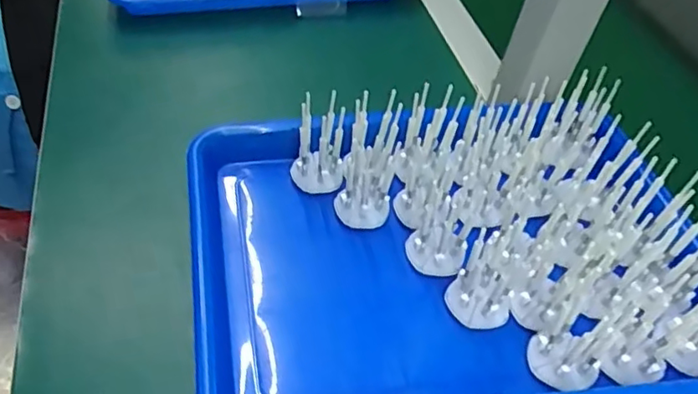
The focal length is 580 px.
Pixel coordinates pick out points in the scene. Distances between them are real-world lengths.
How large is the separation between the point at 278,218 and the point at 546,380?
0.203m

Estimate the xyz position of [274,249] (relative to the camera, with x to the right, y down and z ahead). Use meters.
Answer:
(-0.053, 0.037, 0.406)

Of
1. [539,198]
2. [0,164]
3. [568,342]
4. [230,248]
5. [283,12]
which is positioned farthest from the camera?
[0,164]

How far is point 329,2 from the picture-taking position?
0.634 meters

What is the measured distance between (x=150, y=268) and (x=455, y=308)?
745 mm

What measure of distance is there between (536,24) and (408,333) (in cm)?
25.8

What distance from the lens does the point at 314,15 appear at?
0.628m

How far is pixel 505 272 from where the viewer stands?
1.289 ft

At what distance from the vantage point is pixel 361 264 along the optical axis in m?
0.404

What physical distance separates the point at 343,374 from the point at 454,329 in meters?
0.077

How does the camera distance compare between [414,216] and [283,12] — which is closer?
[414,216]

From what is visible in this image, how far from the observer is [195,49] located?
60.4 cm

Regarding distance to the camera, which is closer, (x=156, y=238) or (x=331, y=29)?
(x=331, y=29)

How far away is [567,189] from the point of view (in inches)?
16.98

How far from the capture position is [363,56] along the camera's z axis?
24.90 inches

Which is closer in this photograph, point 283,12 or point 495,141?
point 495,141

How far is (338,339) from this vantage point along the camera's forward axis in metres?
0.366

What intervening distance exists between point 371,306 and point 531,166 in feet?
0.510

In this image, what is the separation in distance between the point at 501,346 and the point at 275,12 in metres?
0.421

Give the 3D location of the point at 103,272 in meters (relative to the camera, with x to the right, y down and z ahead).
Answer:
(-0.452, 0.138, 1.010)

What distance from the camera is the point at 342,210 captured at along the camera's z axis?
417 millimetres

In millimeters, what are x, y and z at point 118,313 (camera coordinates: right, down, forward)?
(-433, 219, 1029)

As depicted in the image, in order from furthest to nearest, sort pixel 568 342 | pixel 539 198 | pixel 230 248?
pixel 539 198, pixel 230 248, pixel 568 342
